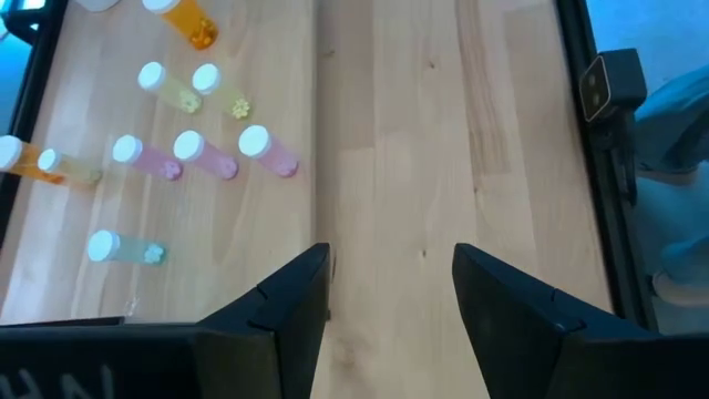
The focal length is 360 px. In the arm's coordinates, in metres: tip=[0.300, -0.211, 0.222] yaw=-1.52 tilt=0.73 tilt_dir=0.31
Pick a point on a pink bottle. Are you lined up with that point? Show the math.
Pink bottle: pixel (259, 145)
Going straight down, the gripper lands at: (427, 310)
Error right in the image: about -0.117 m
Error up in the image: about 0.121 m
Image right, in the arm's axes = (cos(yaw), sin(yaw)) = (cos(-1.52), sin(-1.52)) = (0.051, -0.999)
Image up, in the arm's axes = (-sin(yaw), cos(yaw)) = (0.999, 0.051)
Move = error right * image right + error up * image up = -0.117 * (0.051, -0.999) + 0.121 * (0.999, 0.051) = (0.115, 0.123) m
New position = tip + move = (0.300, -0.211) + (0.115, 0.123) = (0.415, -0.088) m
Length of the move = sqrt(0.115^2 + 0.123^2) = 0.168 m
Lined up (within 0.02 m)? 0.168 >= 0.02, so no
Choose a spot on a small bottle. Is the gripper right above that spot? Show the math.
Small bottle: pixel (158, 83)
Going straight down, the gripper lands at: (427, 310)
Error right in the image: about -0.233 m
Error up in the image: about 0.204 m
Image right, in the arm's axes = (cos(yaw), sin(yaw)) = (cos(-1.52), sin(-1.52)) = (0.051, -0.999)
Image up, in the arm's axes = (-sin(yaw), cos(yaw)) = (0.999, 0.051)
Move = error right * image right + error up * image up = -0.233 * (0.051, -0.999) + 0.204 * (0.999, 0.051) = (0.192, 0.243) m
New position = tip + move = (0.300, -0.211) + (0.192, 0.243) = (0.492, 0.032) m
Length of the move = sqrt(0.192^2 + 0.243^2) = 0.310 m
Lined up (within 0.02 m)? 0.310 >= 0.02, so no
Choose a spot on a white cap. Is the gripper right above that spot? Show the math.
White cap: pixel (205, 77)
Going straight down, the gripper lands at: (427, 310)
Error right in the image: about -0.176 m
Error up in the image: about 0.196 m
Image right, in the arm's axes = (cos(yaw), sin(yaw)) = (cos(-1.52), sin(-1.52)) = (0.051, -0.999)
Image up, in the arm's axes = (-sin(yaw), cos(yaw)) = (0.999, 0.051)
Move = error right * image right + error up * image up = -0.176 * (0.051, -0.999) + 0.196 * (0.999, 0.051) = (0.187, 0.186) m
New position = tip + move = (0.300, -0.211) + (0.187, 0.186) = (0.487, -0.025) m
Length of the move = sqrt(0.187^2 + 0.186^2) = 0.264 m
Lined up (within 0.02 m)? 0.264 >= 0.02, so no
